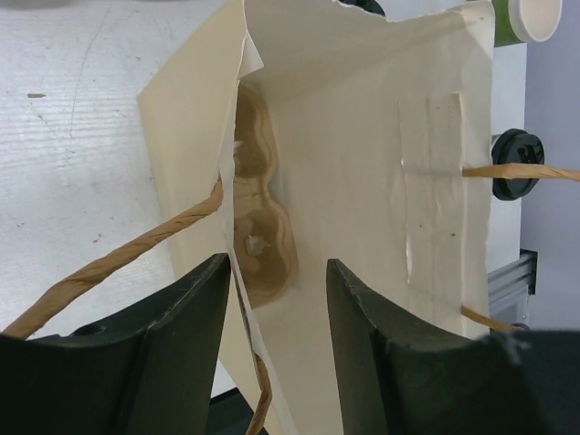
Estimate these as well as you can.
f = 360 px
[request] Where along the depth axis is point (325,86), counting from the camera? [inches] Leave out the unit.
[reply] 10.1
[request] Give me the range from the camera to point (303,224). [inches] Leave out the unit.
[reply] 13.4
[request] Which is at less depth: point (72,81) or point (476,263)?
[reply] point (476,263)
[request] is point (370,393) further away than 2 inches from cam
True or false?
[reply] true
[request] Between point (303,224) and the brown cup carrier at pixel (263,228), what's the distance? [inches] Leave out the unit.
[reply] 1.8
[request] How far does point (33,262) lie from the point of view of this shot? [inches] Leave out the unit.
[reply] 12.3
